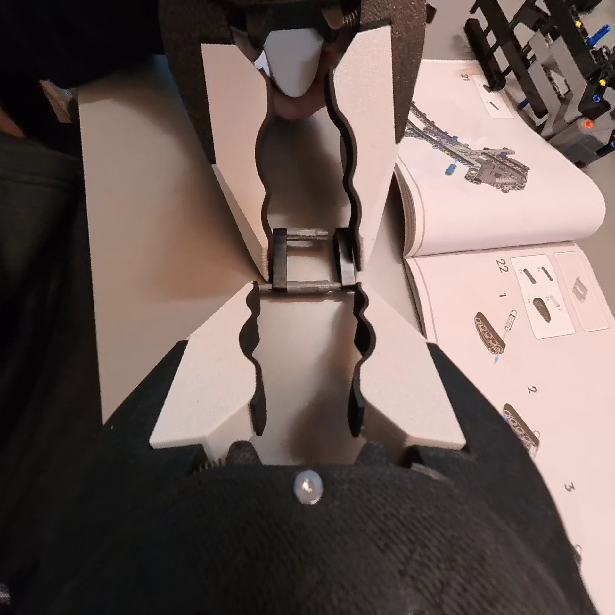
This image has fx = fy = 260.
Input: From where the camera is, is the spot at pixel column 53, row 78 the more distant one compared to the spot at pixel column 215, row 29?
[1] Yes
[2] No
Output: 1
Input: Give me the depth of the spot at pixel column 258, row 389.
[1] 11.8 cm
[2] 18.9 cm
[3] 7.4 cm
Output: 3
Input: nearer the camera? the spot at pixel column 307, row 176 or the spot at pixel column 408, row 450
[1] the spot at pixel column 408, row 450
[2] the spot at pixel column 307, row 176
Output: 1
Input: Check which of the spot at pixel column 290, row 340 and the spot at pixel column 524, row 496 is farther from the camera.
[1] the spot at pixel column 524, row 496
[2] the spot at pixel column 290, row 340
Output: 2
